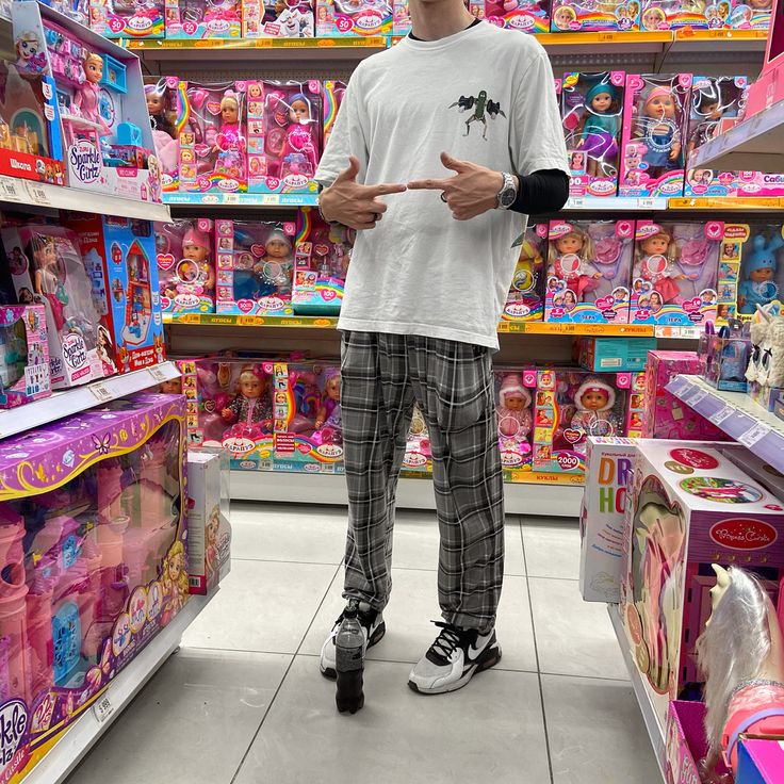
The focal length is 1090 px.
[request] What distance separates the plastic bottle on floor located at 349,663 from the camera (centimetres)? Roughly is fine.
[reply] 251 cm.
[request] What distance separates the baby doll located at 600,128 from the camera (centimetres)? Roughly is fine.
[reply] 358 cm.
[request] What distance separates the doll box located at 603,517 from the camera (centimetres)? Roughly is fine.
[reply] 260 cm.
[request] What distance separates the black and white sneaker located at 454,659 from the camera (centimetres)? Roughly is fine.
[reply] 262 cm.
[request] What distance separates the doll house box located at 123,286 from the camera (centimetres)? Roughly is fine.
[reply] 242 cm.
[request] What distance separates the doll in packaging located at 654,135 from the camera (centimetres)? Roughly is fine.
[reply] 357 cm.
